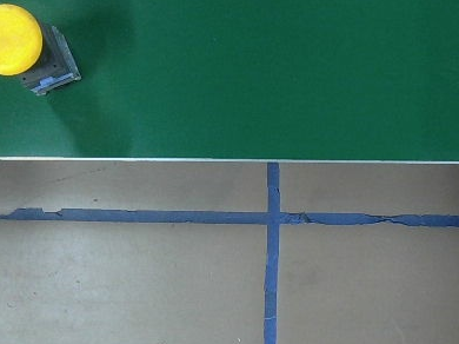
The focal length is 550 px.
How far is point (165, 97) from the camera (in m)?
0.38
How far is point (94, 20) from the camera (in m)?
0.37
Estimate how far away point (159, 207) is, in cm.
45.2
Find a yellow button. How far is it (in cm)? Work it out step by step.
Pixel: (6, 34)
Edge pixels: (6, 4), (6, 74)
Apparent size = 74 - 4 = 70 px
Physical size ~ 3.9 cm
Depth = focal length * physical size / apparent size = 550 * 3.9 / 70 = 30.6 cm
